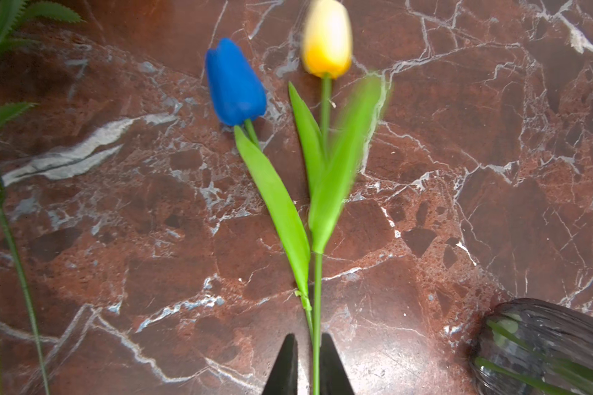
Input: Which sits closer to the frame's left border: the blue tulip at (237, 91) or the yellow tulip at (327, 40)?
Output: the blue tulip
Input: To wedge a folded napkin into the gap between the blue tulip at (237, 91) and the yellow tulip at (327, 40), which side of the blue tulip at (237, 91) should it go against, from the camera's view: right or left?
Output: right
